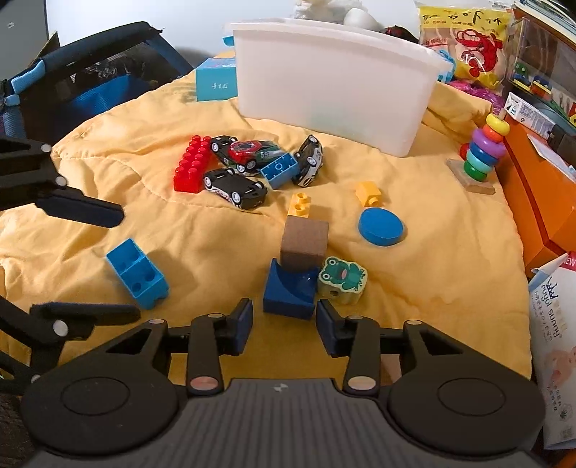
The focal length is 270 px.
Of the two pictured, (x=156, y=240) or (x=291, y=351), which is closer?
(x=291, y=351)

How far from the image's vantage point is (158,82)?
2.657ft

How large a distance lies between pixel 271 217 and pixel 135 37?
0.694m

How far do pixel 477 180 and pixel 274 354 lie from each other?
0.326 meters

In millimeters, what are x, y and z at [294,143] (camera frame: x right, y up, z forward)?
(11, 109, 285)

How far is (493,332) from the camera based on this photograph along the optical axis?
0.485 ft

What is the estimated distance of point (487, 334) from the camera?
148mm

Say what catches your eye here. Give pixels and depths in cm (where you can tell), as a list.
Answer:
- snack bag (463, 40)
- blue fabric chair (83, 83): 51.5 cm
- orange box (540, 201)

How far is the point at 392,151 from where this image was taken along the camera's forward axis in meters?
0.301

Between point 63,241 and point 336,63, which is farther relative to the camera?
point 336,63

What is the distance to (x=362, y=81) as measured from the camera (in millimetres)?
248

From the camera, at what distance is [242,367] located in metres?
0.141

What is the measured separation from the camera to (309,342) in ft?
0.504

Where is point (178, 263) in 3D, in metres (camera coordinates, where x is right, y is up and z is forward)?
(-0.078, -0.015, 0.185)

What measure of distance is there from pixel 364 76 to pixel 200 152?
193mm

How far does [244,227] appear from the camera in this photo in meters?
0.211

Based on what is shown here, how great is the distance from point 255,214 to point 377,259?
0.341 feet

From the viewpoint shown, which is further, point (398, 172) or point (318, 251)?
point (398, 172)
